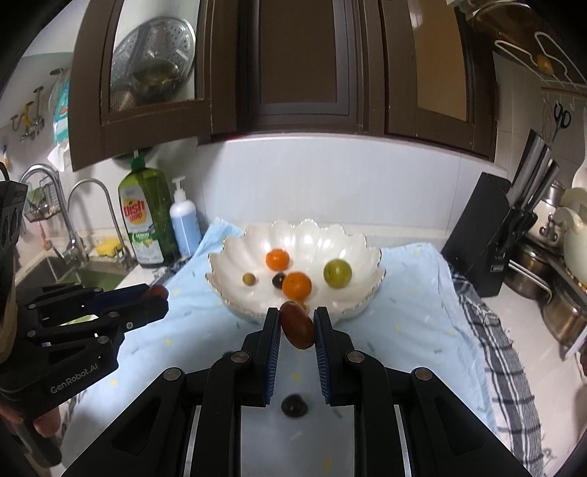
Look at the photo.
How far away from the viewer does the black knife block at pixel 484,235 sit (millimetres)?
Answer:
Looks like 307 mm.
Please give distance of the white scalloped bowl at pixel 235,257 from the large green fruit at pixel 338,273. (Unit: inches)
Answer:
Looks like 7.5 in.
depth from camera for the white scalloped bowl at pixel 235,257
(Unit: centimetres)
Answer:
About 41.1 cm from the camera.
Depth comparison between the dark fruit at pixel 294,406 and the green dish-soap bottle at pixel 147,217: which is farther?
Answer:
It's the green dish-soap bottle.
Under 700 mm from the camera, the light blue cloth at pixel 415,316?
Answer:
Yes.
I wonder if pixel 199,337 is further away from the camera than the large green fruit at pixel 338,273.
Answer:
No.
